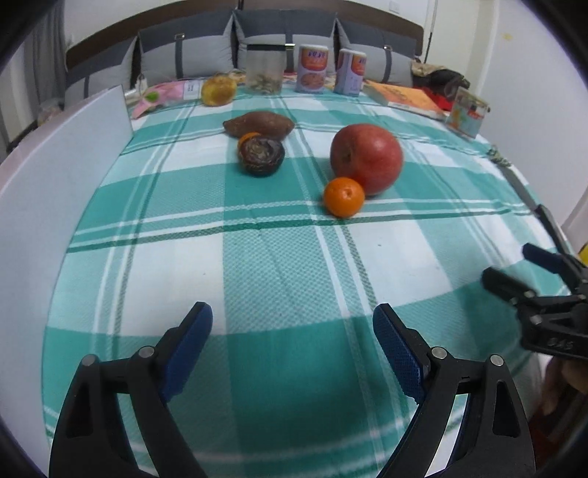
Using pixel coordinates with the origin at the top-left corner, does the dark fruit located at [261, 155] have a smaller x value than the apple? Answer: yes
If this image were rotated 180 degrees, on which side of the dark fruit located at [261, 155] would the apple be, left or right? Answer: left
